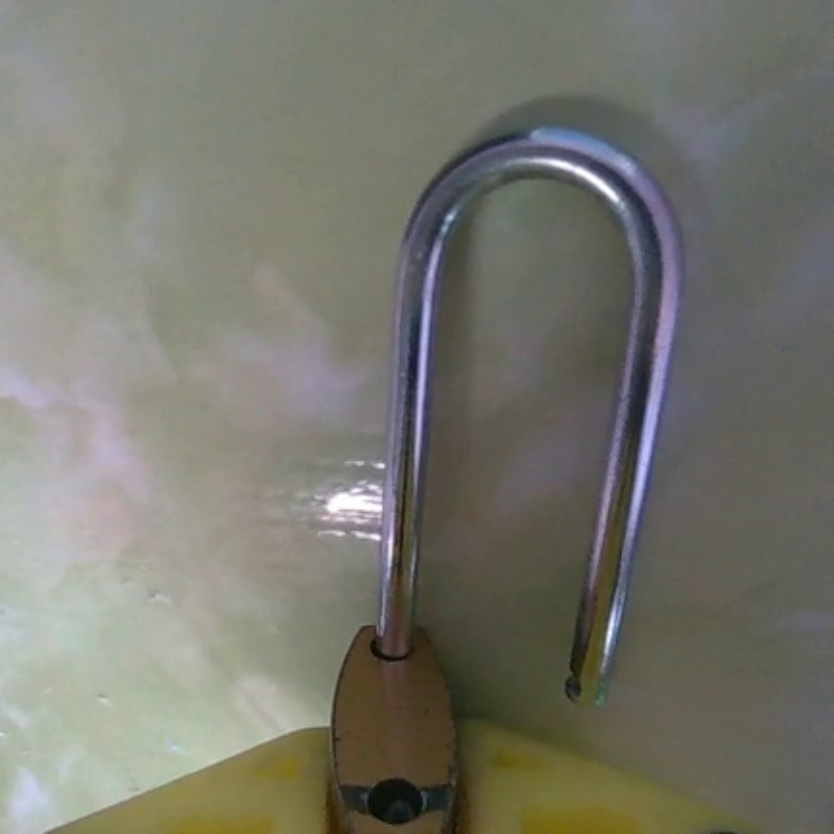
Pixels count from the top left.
- How much should the hand move in the plane normal to the approach direction to point right at the silver U-shackle at (x=531, y=165) (centimetres)? Leave out the unit. Positive means right and down.
= (1.0, -6.9)
- Estimate the distance between the camera and the padlock at (x=394, y=763). I need it in centimetres. Leave out the unit.
= 7.4
- How far is the silver U-shackle at (x=531, y=165) from me, looking through this camera (centimetres)? Leave out the unit.
= 6.0
